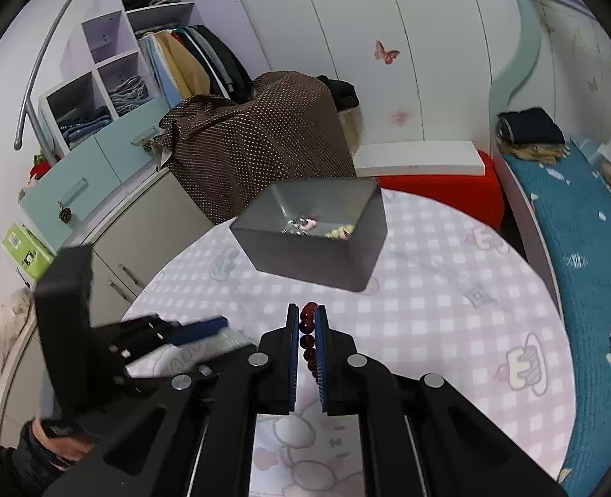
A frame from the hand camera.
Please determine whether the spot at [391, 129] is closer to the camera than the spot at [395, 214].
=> No.
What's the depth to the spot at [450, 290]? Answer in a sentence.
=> The spot at [450, 290] lies at roughly 195 millimetres from the camera.
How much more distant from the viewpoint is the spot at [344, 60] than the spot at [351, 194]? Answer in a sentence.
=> The difference in camera distance, the spot at [344, 60] minus the spot at [351, 194], is 703 millimetres.
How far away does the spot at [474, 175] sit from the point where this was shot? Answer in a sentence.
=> By my estimate, the spot at [474, 175] is 844 millimetres from the camera.
